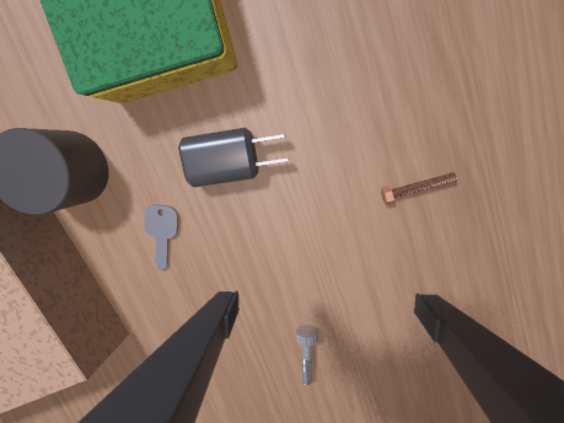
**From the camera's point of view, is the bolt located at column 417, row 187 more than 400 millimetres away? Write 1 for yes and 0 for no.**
0

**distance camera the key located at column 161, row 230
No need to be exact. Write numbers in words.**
One hundred ninety-three millimetres

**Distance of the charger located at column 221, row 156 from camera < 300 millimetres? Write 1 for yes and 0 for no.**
1

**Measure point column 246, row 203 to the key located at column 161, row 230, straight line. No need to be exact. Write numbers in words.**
Fifty-six millimetres

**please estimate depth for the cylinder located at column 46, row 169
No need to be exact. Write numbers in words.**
One hundred fifty-eight millimetres

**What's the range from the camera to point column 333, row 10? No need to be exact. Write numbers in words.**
One hundred sixty-three millimetres

